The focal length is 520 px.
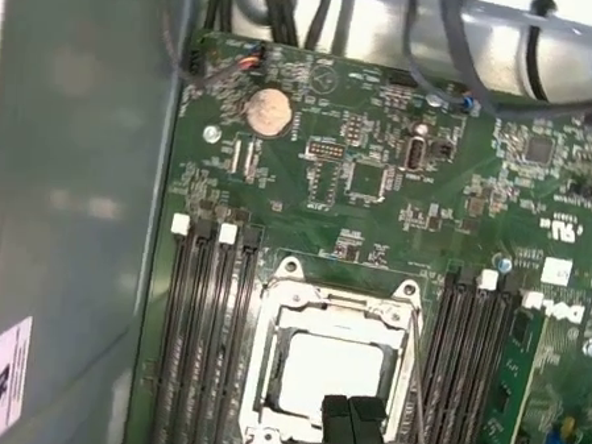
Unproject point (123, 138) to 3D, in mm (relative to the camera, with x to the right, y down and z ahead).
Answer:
(-59, -29, 183)

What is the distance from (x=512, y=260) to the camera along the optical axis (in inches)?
9.48

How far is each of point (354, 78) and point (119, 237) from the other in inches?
4.74

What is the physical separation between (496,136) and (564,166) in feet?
0.12

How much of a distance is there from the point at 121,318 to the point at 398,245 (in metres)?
0.13

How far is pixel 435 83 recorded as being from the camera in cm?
23.1

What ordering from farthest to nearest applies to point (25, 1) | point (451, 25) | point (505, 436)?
point (505, 436) > point (451, 25) > point (25, 1)

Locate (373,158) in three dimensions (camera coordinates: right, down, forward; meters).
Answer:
(0.036, -0.029, 0.237)

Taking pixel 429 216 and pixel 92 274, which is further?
pixel 429 216

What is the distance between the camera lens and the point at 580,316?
0.798ft

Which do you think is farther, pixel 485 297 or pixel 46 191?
pixel 485 297

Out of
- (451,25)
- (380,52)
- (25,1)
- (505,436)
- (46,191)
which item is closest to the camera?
(25,1)

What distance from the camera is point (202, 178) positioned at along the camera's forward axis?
240 mm

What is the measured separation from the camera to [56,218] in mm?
144

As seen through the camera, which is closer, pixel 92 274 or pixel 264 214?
pixel 92 274

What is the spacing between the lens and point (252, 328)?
0.25 metres

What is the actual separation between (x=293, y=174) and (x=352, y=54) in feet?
0.21

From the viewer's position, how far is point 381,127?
235mm

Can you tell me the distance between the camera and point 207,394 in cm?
25.1

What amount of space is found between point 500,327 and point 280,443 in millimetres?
119

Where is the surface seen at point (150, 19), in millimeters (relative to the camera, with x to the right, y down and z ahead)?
(-51, -72, 185)

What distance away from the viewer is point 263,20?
245mm

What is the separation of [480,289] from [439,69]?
4.11 inches
